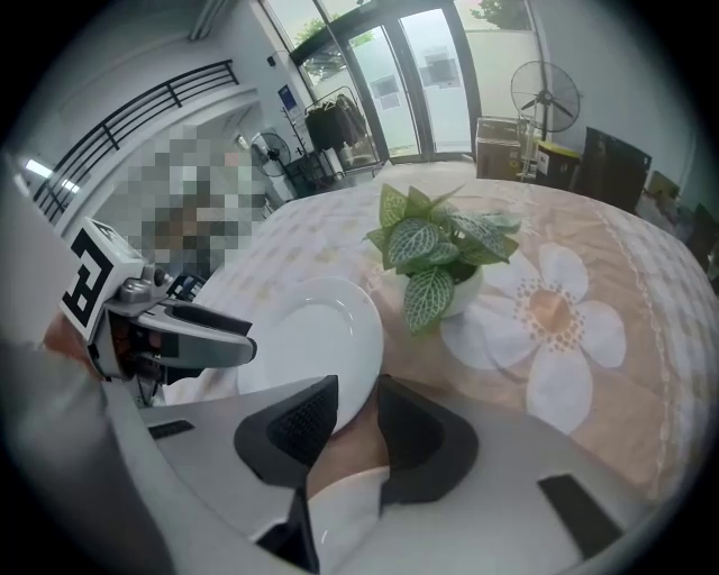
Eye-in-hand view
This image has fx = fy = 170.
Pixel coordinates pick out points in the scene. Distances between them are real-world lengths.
Can you measure the spot at 445,286 to the spot at 331,443?
12.4 cm.
Please determine how far apart the spot at 279,310 and the spot at 306,233 are.
18.7 cm.
At what distance from the camera does the spot at 331,443 appear?
9.1 cm.
Is the separation between the spot at 372,308 and the camera under 5.6 cm? (Y/N)
N.
Which one is more in the foreground, the spot at 279,310 or the spot at 490,238?
The spot at 490,238.
Along the viewing direction, how far away is the spot at 306,233?
29.1 cm.
How far back from the lens is the spot at 445,286?
7.5 cm.
Tell me the distance from the camera to the spot at 360,268.
18.5 cm.
